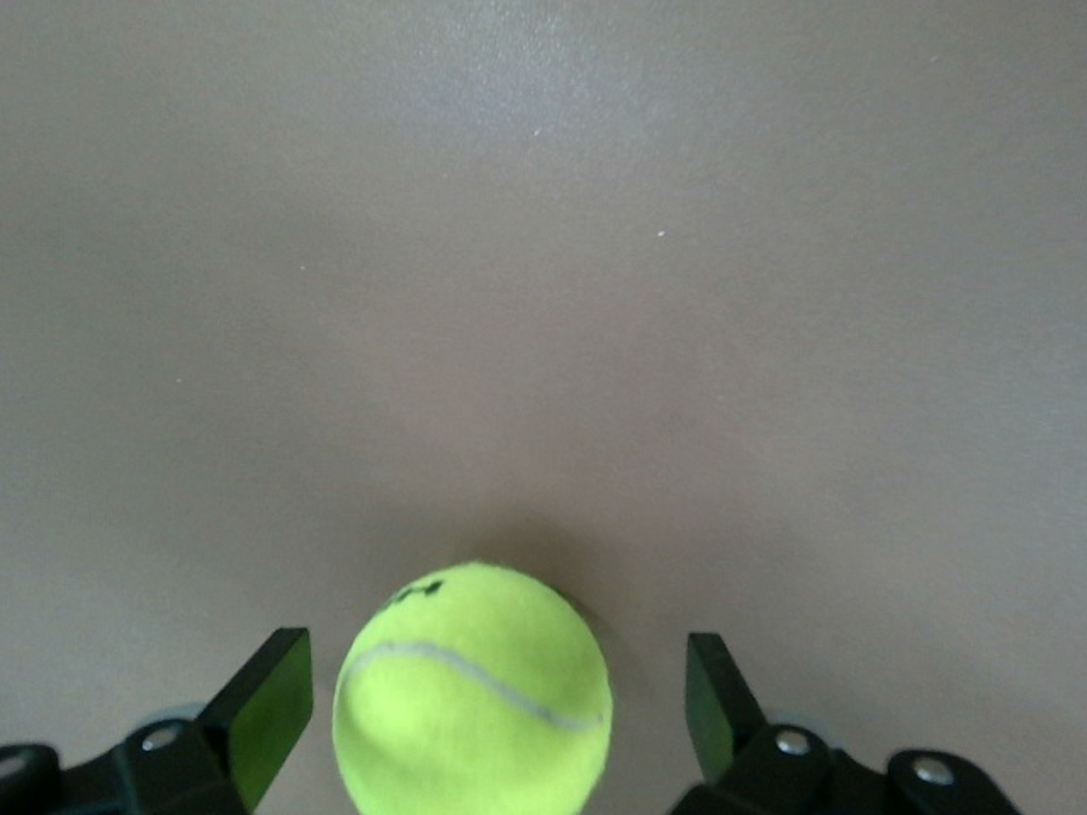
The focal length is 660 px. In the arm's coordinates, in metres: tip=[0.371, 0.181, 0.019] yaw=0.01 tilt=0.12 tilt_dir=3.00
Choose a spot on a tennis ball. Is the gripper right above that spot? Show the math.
Tennis ball: pixel (473, 700)
Spot straight below the gripper: (504, 649)
Error right in the picture ≈ -0.002 m
Error up in the picture ≈ 0.004 m
Picture right, in the arm's axes = (cos(yaw), sin(yaw)) = (cos(0.01), sin(0.01)) = (1.000, 0.010)
Picture up, in the arm's axes = (-sin(yaw), cos(yaw)) = (-0.010, 1.000)
Move = error right · picture right + error up · picture up = -0.002 · (1.000, 0.010) + 0.004 · (-0.010, 1.000) = (-0.002, 0.004) m
New position = tip + move = (0.371, 0.181) + (-0.002, 0.004) = (0.369, 0.185) m
Distance to move = √((-0.002)² + 0.004²) = 0.004 m
Lined up (within 0.02 m)? 0.004 < 0.02, so yes
